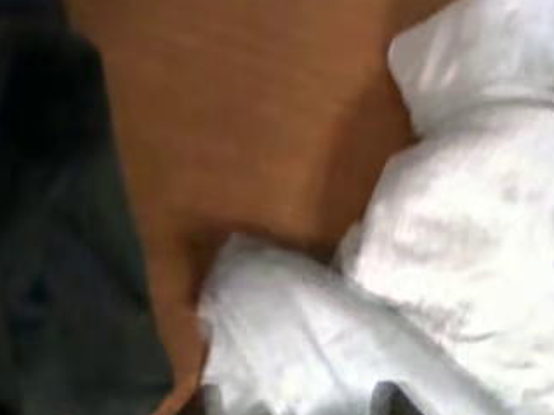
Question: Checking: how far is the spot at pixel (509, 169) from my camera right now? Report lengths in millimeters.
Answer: 222 mm

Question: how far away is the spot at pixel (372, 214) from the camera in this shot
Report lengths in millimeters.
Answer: 224 mm

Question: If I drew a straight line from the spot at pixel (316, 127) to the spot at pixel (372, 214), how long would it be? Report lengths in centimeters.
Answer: 5.3 cm

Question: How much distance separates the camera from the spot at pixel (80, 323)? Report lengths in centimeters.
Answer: 19.3 cm

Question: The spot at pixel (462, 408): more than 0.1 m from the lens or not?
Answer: Yes

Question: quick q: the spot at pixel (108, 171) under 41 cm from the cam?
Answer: Yes

